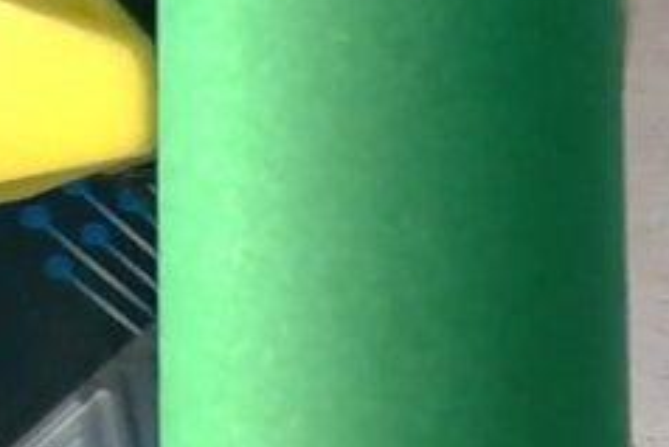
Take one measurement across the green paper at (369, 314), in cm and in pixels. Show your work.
True span ~ 2.3 cm
Endpoints: (160, 317), (621, 312)
Apparent span = sqrt((621 - 160)**2 + (317 - 312)**2) = 461 px
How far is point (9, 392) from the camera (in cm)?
84.2
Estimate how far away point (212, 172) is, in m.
0.05
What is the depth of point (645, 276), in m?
0.56
